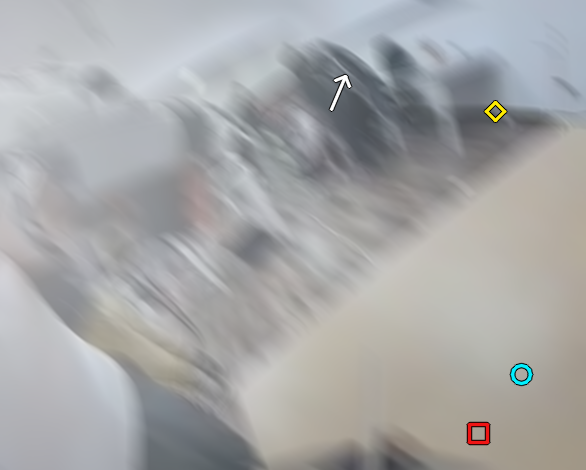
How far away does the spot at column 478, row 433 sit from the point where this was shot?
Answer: 0.17 metres
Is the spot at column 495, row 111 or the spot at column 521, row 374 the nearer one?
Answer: the spot at column 521, row 374
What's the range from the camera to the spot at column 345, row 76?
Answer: 2.46 metres
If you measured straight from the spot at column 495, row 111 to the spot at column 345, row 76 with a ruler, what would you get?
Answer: 1.80 metres
